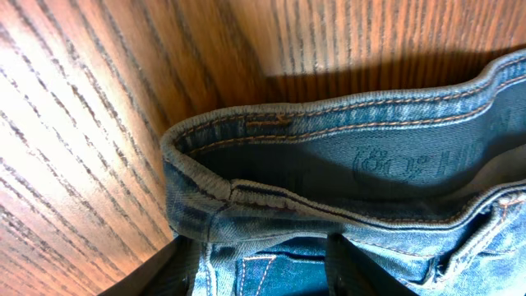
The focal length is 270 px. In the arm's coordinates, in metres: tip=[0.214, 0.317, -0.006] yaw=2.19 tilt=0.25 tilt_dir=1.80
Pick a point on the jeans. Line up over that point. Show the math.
Jeans: pixel (388, 168)
Where the gripper would land: (261, 243)
Gap right in the image ≈ 0.045 m
Gap up in the image ≈ 0.025 m
Image right, in the arm's axes = (cos(yaw), sin(yaw)) = (cos(2.19), sin(2.19)) = (-0.580, 0.814)
Image up, in the arm's axes = (-sin(yaw), cos(yaw)) = (-0.814, -0.580)
Move = gap right * image right + gap up * image up = 0.045 * (-0.580, 0.814) + 0.025 * (-0.814, -0.580) = (-0.046, 0.022) m
Target = tip + move = (0.214, 0.317) + (-0.046, 0.022) = (0.168, 0.339) m
Length of the move = sqrt((-0.046)^2 + 0.022^2) = 0.051 m
Lined up before the move (within 0.02 m)? 0.051 >= 0.02, so no
